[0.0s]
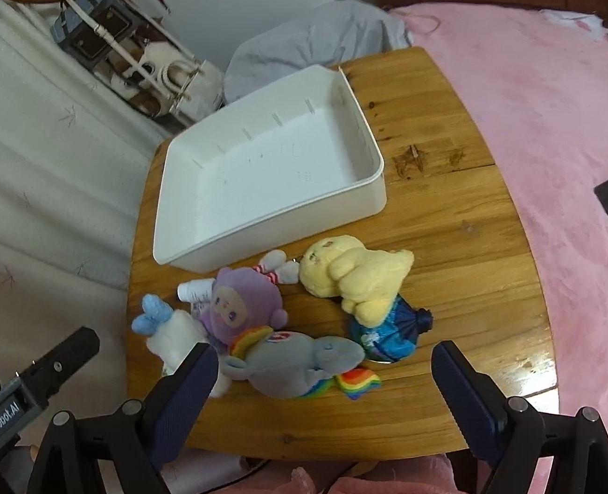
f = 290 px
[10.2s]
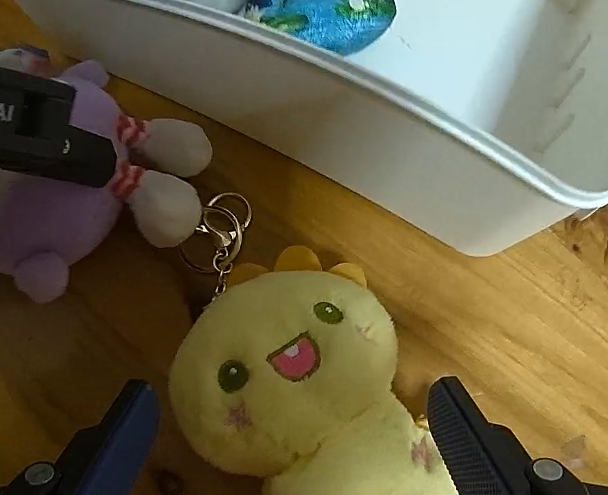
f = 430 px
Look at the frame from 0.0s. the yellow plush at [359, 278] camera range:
0.222 meters
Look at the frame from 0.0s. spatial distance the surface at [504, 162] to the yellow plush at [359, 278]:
0.379 meters
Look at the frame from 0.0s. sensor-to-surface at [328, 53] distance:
0.592 meters
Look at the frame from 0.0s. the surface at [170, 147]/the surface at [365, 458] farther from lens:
The surface at [170, 147]
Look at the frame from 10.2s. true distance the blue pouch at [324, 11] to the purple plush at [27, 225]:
0.162 meters
